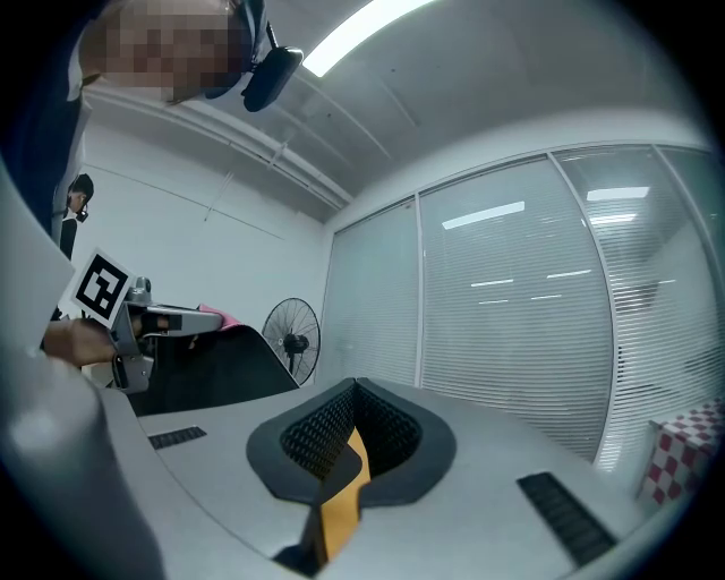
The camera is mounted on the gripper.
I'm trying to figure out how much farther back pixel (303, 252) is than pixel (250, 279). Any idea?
roughly 43.1 centimeters
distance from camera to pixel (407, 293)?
roughly 117.1 centimeters
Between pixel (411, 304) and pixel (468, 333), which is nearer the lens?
pixel (468, 333)
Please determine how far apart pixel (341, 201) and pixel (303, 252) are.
roughly 78.2 centimeters
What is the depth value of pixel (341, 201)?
roughly 194.1 centimeters
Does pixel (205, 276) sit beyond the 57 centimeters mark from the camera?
yes
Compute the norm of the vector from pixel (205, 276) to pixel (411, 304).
roughly 168.7 centimeters
